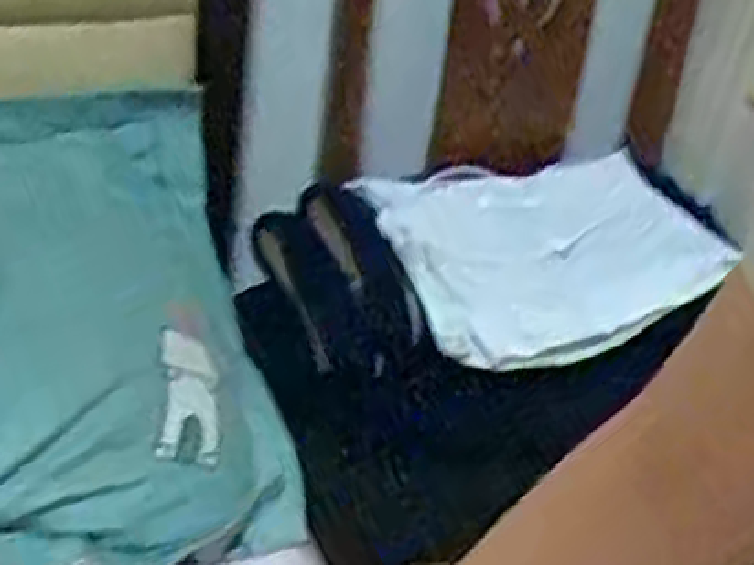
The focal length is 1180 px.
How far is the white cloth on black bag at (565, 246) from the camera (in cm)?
102.4
